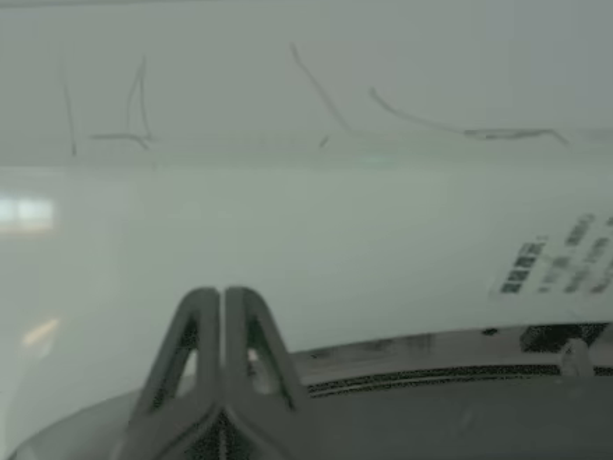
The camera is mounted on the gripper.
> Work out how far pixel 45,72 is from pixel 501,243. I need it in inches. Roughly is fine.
4 in
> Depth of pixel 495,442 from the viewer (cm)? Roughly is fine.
17 cm
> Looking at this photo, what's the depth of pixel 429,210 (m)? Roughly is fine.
0.15 m
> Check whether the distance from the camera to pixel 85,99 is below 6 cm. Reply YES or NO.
NO
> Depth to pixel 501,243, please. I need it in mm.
164 mm
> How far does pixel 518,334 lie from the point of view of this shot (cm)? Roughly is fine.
18 cm
